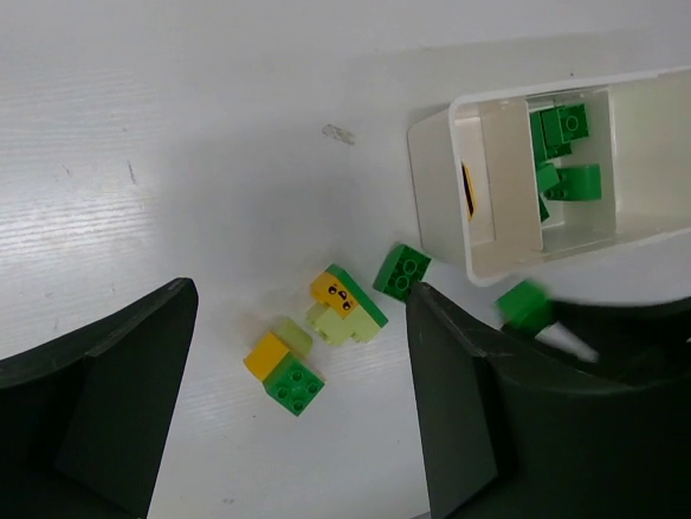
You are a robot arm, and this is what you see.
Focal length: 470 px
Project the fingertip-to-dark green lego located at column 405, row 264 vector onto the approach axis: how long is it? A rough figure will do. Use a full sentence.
In the gripper's forward direction, the gap from the tips to the dark green lego located at column 405, row 264 measures 16 cm.

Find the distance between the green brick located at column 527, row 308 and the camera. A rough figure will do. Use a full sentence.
From the viewpoint of this photo, the green brick located at column 527, row 308 is 32 cm away.

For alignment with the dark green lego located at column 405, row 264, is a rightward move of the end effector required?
Yes

